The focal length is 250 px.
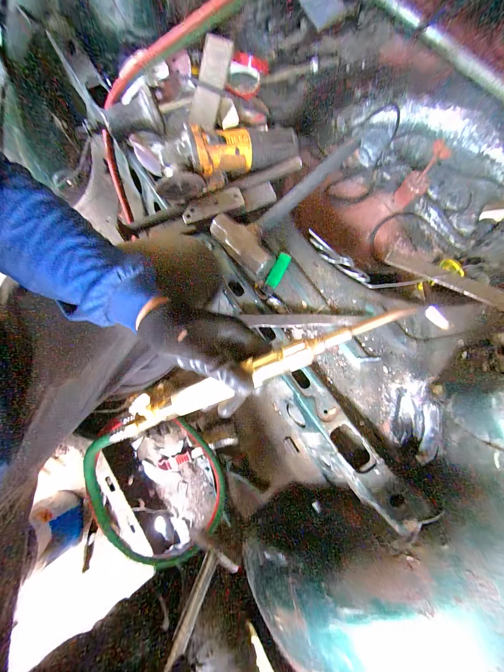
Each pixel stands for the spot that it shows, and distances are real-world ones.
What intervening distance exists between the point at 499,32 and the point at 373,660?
1.078 meters

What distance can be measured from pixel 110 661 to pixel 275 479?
0.337m

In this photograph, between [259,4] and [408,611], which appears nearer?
[408,611]

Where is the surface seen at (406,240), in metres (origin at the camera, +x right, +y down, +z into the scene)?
(0.381, -0.237, 0.624)

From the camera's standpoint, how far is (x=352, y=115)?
0.677 meters

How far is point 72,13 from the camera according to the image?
52.5 centimetres

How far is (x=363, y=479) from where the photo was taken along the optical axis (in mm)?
367

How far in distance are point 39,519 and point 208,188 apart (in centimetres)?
83.9

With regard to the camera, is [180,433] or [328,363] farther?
[180,433]

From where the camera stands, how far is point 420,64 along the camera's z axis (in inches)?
24.11

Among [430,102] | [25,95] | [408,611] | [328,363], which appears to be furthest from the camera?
[430,102]

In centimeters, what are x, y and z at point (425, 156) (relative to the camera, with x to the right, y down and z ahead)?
(47.1, -48.9, 68.8)

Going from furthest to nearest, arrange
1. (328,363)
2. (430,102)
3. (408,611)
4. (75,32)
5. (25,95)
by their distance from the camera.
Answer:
(430,102)
(25,95)
(75,32)
(328,363)
(408,611)

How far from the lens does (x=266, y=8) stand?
1.842 ft

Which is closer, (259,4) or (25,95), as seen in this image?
(259,4)

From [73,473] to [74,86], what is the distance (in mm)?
999

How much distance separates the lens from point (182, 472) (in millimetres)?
647

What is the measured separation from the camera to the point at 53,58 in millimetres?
534

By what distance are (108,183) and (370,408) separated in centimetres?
85.7

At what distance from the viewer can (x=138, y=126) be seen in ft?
1.727

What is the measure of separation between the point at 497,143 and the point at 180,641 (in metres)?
1.204

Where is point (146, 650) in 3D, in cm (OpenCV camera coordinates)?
(-14.2, 42.2, 33.9)

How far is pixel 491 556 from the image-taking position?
0.242 m
